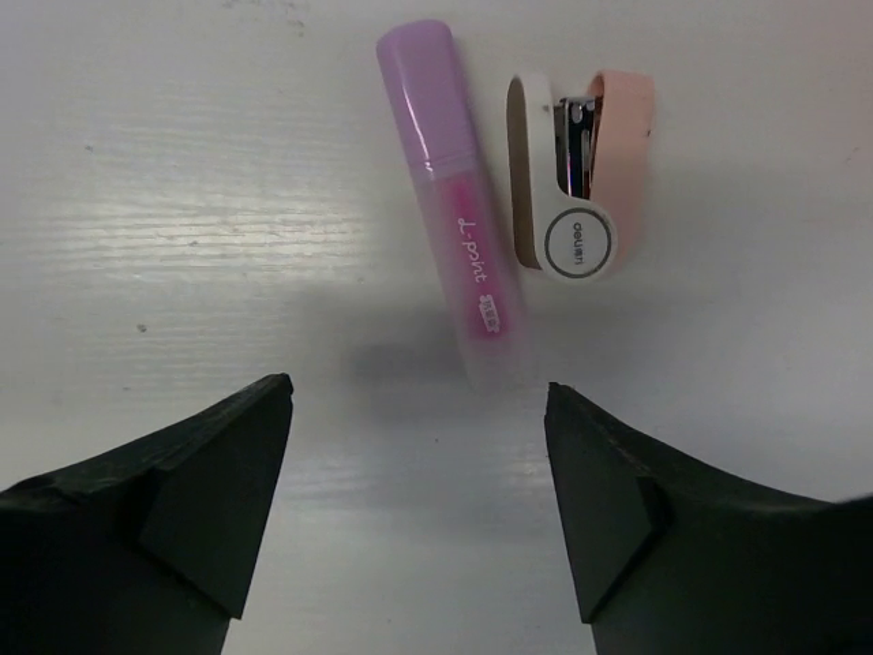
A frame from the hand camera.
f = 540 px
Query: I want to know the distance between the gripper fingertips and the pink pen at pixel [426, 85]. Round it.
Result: approximately 9cm
